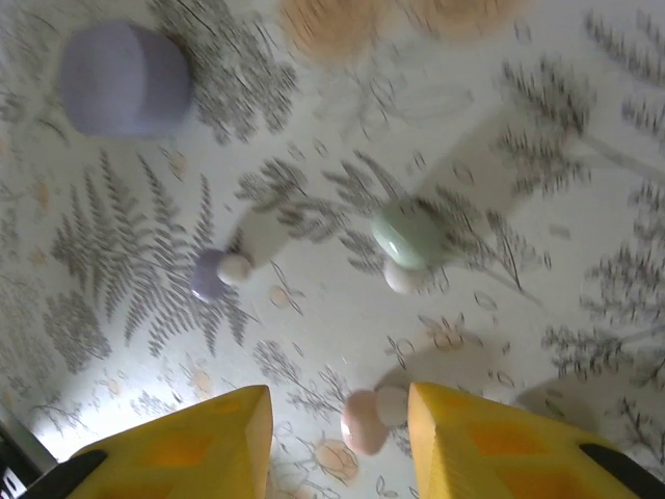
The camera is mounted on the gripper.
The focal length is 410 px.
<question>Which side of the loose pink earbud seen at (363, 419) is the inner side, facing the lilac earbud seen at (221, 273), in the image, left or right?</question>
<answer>Left</answer>
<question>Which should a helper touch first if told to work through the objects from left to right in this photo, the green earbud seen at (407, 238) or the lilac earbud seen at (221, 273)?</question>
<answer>The lilac earbud</answer>
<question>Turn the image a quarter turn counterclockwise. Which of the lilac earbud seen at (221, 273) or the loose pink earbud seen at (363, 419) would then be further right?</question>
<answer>The loose pink earbud</answer>
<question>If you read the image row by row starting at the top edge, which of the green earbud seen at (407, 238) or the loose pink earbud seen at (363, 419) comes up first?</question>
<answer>The green earbud</answer>
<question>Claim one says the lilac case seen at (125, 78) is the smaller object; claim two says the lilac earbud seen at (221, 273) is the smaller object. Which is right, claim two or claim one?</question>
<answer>Claim two</answer>
